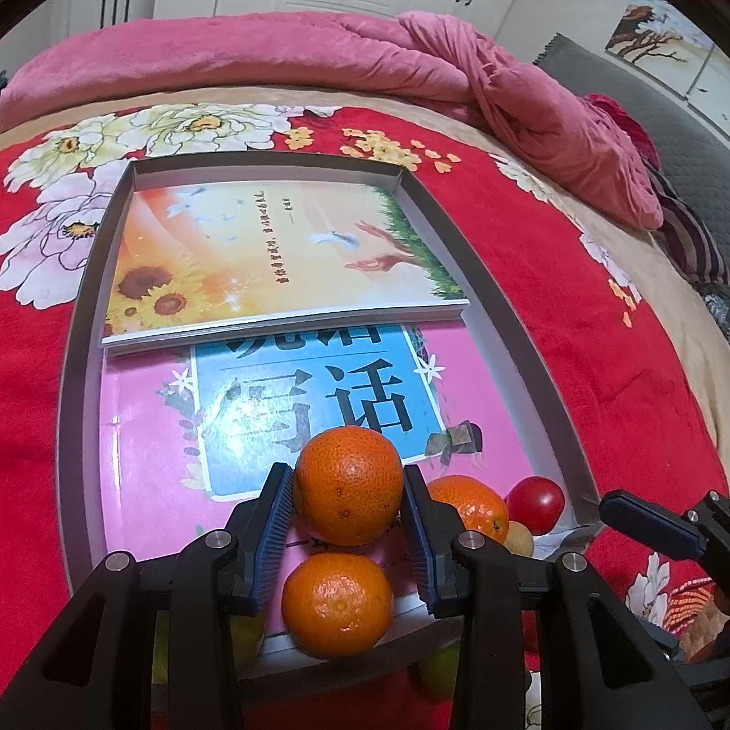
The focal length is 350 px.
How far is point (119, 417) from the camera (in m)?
0.13
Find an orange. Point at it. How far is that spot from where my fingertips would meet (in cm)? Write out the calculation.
Where the fingertips would meet: at (348, 474), depth ~ 13.1 cm
Orange: at (348, 484), depth ~ 9.8 cm
Ahead = object depth - fingertip depth = 9.8 - 13.1 = -3.3 cm
Right of the fingertips ~ 0.0 cm
Down from the fingertips ~ -0.6 cm
Straight-line distance = sqrt(ahead**2 + right**2 + down**2) = sqrt((-3.3)**2 + 0.0**2 + (-0.6)**2) = 3.4 cm
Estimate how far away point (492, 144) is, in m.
0.49
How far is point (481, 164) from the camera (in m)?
0.34
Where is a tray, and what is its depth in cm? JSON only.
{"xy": [81, 359], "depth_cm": 11.7}
